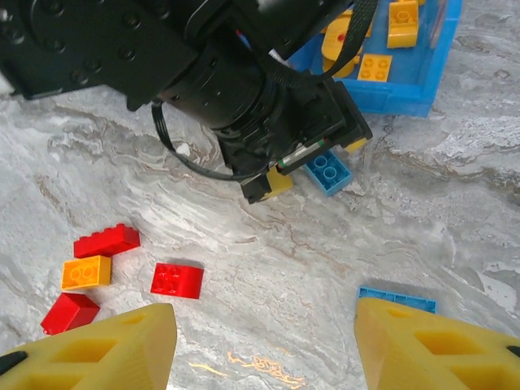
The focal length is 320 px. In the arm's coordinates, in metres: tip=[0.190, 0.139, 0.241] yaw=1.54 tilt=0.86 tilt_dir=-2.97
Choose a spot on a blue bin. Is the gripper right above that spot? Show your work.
Blue bin: at (409, 93)
Going straight down, the gripper lands at: (321, 323)
Offset right in the image ≈ 0.105 m
Offset up in the image ≈ 0.200 m
Image right, in the arm's axes = (cos(yaw), sin(yaw)) = (cos(1.54), sin(1.54)) = (0.031, 1.000)
Image up, in the arm's axes = (-sin(yaw), cos(yaw)) = (-1.000, 0.031)
Move = offset right × image right + offset up × image up = 0.105 × (0.031, 1.000) + 0.200 × (-1.000, 0.031) = (-0.197, 0.111) m
Goal = tip + move = (0.190, 0.139) + (-0.197, 0.111) = (-0.007, 0.250) m
Length of the move = √((-0.197)² + 0.111²) = 0.226 m
Lined up (within 0.02 m)? 0.226 ≥ 0.02, so no
